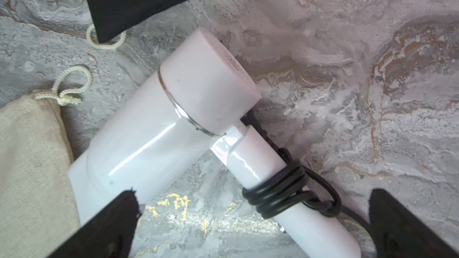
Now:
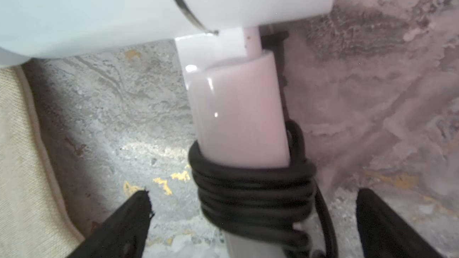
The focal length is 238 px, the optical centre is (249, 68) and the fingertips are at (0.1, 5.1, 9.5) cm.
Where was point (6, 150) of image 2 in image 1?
[53, 192]
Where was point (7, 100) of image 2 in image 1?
[59, 160]
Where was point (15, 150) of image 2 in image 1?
[62, 192]
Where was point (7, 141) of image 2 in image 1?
[55, 187]
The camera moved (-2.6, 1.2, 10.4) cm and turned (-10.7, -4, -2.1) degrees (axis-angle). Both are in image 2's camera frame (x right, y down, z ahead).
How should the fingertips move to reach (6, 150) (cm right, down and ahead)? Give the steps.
Same point in image 1: (53, 192)
Lens distortion: small
Corrected for the turn = (53, 192) rotated by (10.7, 4, 2.1) degrees = (88, 129)
Parallax in x = 88 - 6 = 82 px
Pixels from centre = 88 - 249 = -161 px
Depth = (focal length · move right - pixels from centre · move ahead) / parallax = (238 · (-2.6) - (-161) · 10.4) / 82 = (-618.8 - (-1674.4)) / 82 = 1055.6 / 82 = 12.9 cm
Right of the camera ≈ -13.2 cm
Down from the camera ≈ 4.1 cm
From the fingertips = (right, down, depth) - fingertips = (-13.2, 4.1, 12.9) - (0.1, 5.1, 9.5) = (-13.3, -1.0, 3.4) cm
Between the fingers? no
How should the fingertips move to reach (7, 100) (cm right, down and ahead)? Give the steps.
Same point in image 1: (59, 160)
Lens distortion: small
Corrected for the turn = (59, 160) rotated by (10.7, 4, 2.1) degrees = (91, 103)
Parallax in x = 91 - 7 = 84 px
Pixels from centre = 91 - 249 = -158 px
Depth = (focal length · move right - pixels from centre · move ahead) / parallax = (238 · (-2.6) - (-158) · 10.4) / 84 = (-618.8 - (-1643.2)) / 84 = 1024.4 / 84 = 12.2 cm
Right of the camera = (x - centre x) · depth / focal length = (7 - 249) · 12.2 / 238 = -12.4 cm
Down from the camera = (y - centre y) · depth / focal length = (100 - 68) · 12.2 / 238 = 1.6 cm
From the fingertips = (right, down, depth) - fingertips = (-12.4, 1.6, 12.2) - (0.1, 5.1, 9.5) = (-12.5, -3.5, 2.7) cm
Between the fingers? no
